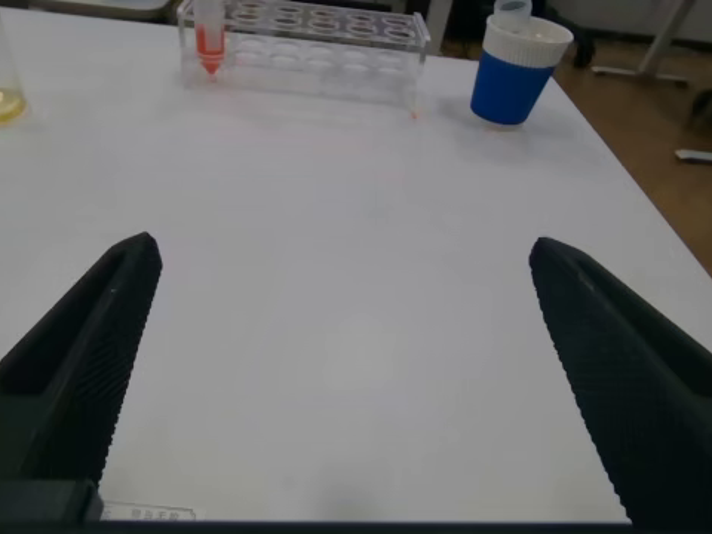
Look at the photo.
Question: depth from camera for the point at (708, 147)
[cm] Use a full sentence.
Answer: Looking through the camera, the point at (708, 147) is about 237.4 cm away.

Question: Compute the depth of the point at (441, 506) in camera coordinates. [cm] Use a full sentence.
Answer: The camera sees the point at (441, 506) at a depth of 29.0 cm.

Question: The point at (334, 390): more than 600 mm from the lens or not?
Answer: no

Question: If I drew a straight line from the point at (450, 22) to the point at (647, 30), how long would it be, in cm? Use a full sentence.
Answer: Measured in 3D, the distance from the point at (450, 22) to the point at (647, 30) is 147.5 cm.

